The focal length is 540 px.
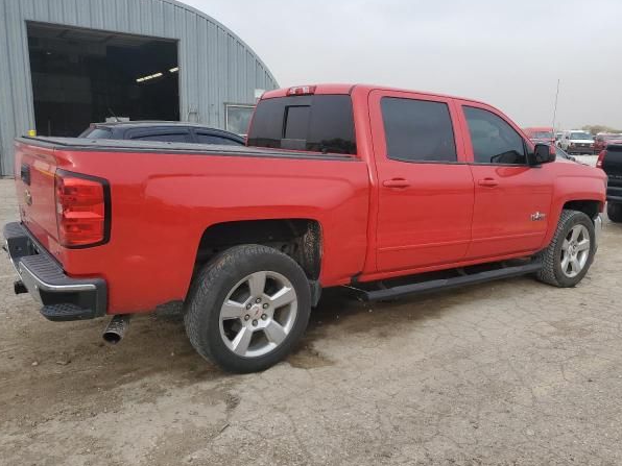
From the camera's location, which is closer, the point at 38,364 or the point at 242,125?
the point at 38,364

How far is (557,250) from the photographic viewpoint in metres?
5.55

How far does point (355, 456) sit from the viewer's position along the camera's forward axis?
2651 mm

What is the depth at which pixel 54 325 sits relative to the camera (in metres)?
4.27

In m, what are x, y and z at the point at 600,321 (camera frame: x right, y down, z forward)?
(2.49, 0.76, 4.68)

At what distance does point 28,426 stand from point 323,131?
2.83m

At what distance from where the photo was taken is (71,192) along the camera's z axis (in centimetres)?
272

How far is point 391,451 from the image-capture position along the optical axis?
2691 mm

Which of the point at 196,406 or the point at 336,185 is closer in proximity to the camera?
the point at 196,406

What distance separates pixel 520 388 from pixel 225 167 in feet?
7.46

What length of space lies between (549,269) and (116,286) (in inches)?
173

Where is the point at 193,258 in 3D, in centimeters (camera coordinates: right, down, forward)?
(-69, 15, 318)

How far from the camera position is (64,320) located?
2826 millimetres

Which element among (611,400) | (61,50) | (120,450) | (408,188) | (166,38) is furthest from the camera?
(61,50)

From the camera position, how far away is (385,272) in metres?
4.17

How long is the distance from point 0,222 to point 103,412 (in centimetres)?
687

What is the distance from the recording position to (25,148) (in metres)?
3.62

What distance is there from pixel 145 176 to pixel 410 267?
2.27 meters

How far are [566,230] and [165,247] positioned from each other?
4230mm

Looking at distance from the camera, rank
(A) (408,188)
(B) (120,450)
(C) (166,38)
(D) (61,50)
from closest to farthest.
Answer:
1. (B) (120,450)
2. (A) (408,188)
3. (C) (166,38)
4. (D) (61,50)

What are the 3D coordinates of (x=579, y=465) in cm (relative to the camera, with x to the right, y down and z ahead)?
(130, 112, 262)

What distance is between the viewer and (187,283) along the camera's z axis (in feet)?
10.5
